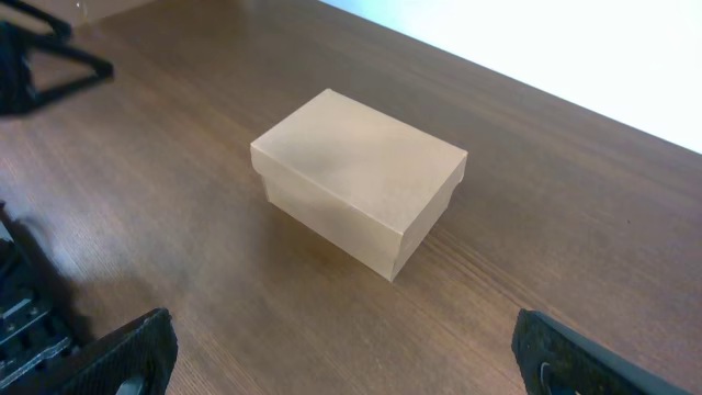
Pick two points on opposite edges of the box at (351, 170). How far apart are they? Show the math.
Real span ≈ 16.0 cm
Opposite edges: (313, 229), (388, 116)
Span in the image = √((388 − 313)² + (229 − 116)²) = 136 px
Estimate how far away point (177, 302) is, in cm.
38.2
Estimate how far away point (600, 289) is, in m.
0.395
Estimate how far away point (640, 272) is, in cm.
40.8
